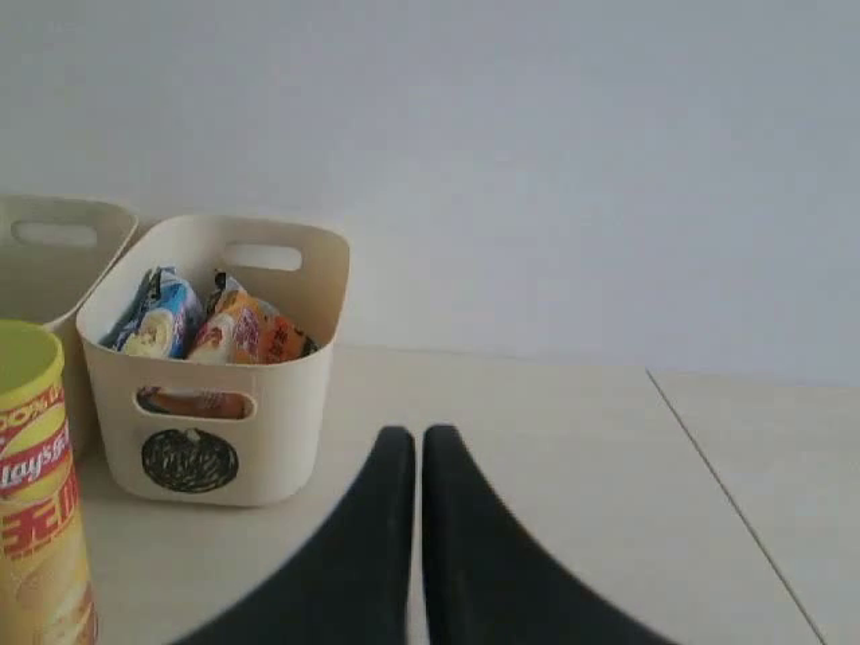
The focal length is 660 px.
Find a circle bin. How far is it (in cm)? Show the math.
Location: (266, 446)
Edges: (85, 346), (328, 371)
Apparent size = √((328 − 85)² + (371 − 346)²) = 244 px
Real size ≈ 15.8 cm
Depth = focal length × real size / apparent size = 660 × 15.8 / 244 = 42.7 cm
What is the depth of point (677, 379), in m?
0.758
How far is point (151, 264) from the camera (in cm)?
58.1
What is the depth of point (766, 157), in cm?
64.9
